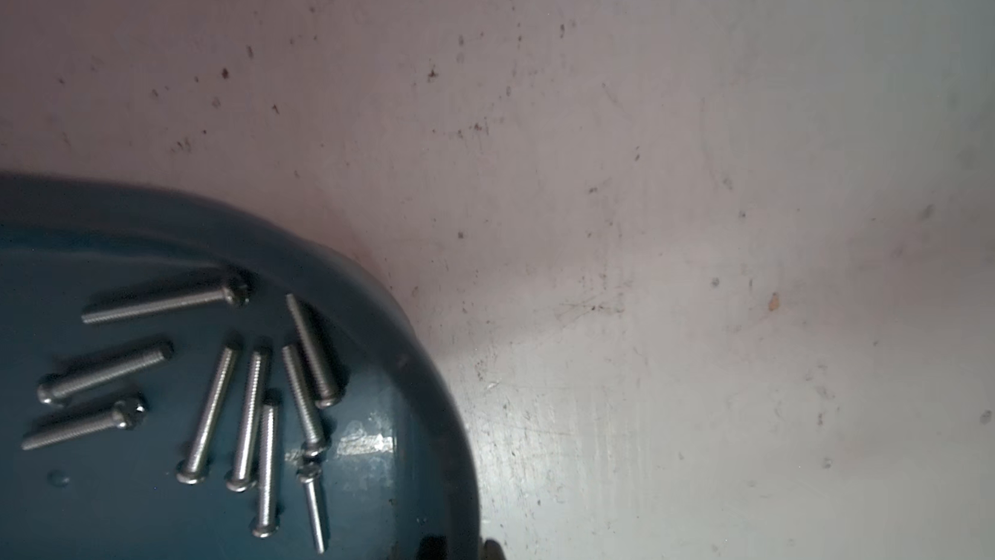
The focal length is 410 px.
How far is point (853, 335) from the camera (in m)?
0.151
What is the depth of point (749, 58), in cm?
12.1
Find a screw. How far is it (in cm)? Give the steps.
Location: (121, 416)
Edge pixels: (28, 450), (146, 406)
Span in the image = sqrt((146 - 28)**2 + (450 - 406)**2) = 126 px
True span ~ 3.7 cm
Depth = focal length * true span / span in the image = 410 * 3.7 / 126 = 12.0 cm
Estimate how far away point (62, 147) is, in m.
0.105
